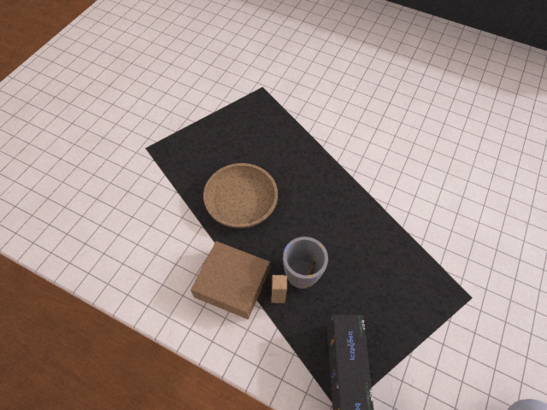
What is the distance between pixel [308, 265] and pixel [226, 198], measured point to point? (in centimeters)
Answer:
15
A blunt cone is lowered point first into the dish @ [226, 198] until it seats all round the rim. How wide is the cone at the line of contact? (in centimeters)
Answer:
9
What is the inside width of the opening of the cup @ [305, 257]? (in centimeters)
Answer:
4
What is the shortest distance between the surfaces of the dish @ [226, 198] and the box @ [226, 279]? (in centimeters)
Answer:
3
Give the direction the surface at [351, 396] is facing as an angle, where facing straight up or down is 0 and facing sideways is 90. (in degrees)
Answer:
0
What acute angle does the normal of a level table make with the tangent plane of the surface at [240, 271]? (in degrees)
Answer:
90
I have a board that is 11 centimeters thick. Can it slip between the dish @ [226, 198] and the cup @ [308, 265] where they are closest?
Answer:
no
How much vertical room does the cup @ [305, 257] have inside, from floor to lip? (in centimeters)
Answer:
5
